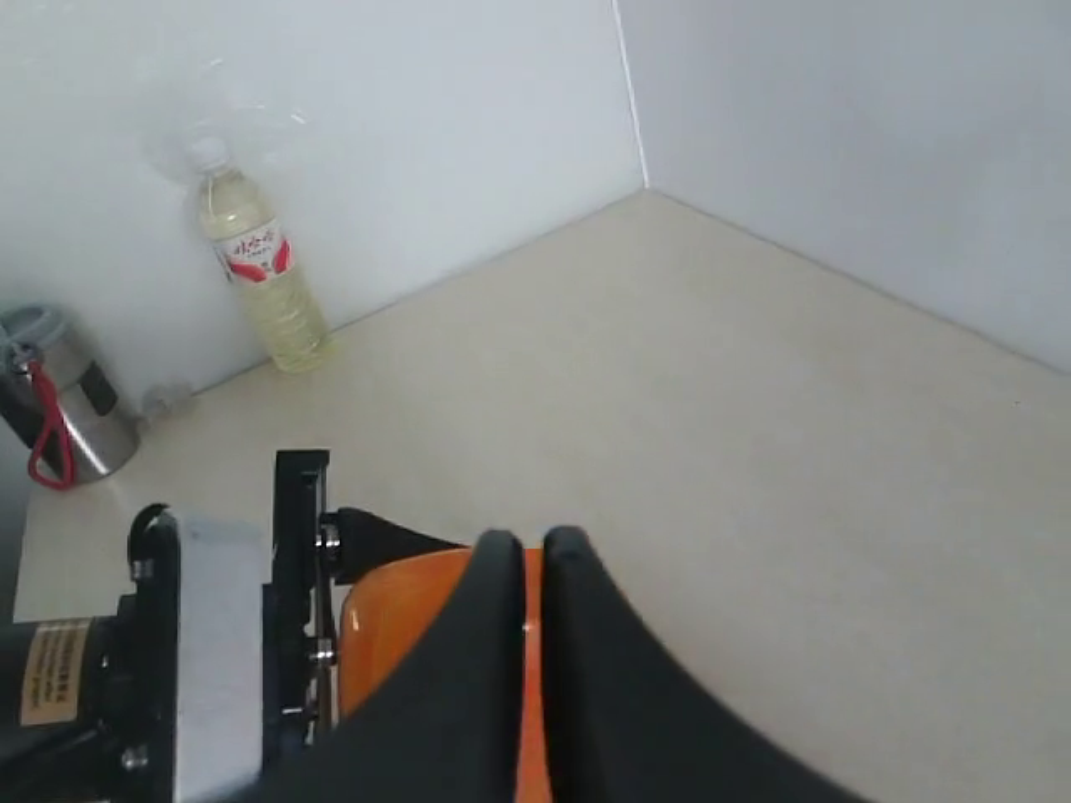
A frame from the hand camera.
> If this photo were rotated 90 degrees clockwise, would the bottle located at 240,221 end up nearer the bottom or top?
top
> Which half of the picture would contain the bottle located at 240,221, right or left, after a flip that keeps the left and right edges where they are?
left
